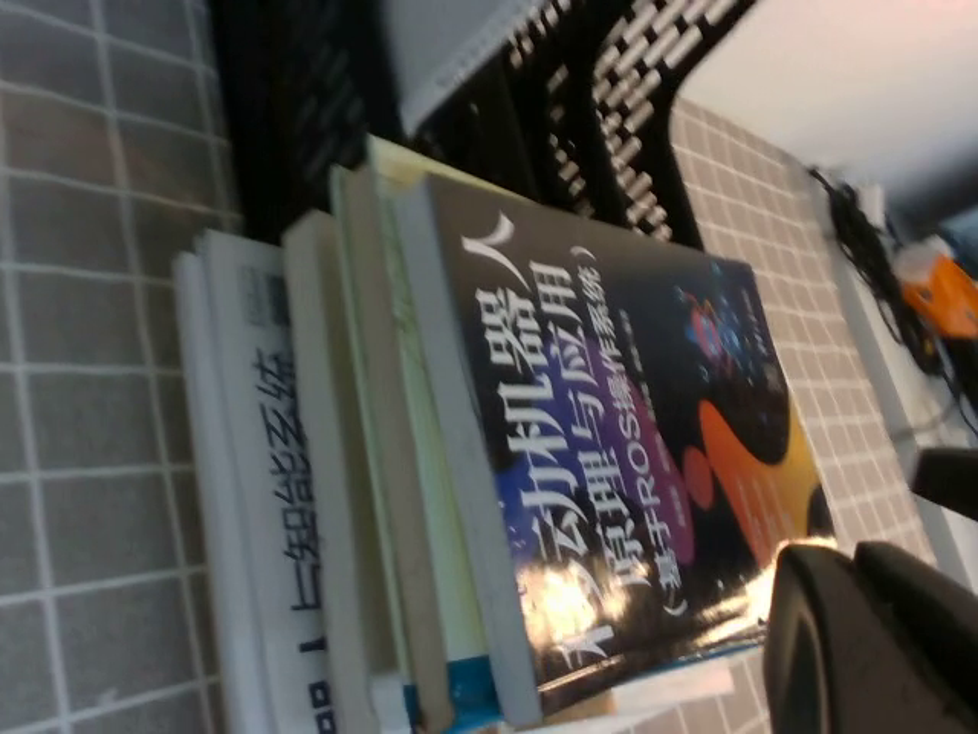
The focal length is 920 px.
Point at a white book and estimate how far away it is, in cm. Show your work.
Position in the image: (249, 350)
Opposite edges: (201, 490), (311, 477)
Size in pixels = √((311 - 201)² + (490 - 477)²) = 111 px
Actual size ≈ 4.0 cm
Distance = focal length × actual size / size in pixels = 920 × 4.0 / 111 = 33.2 cm
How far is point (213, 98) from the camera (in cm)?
46.9
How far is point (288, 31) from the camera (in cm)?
44.5
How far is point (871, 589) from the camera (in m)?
0.10
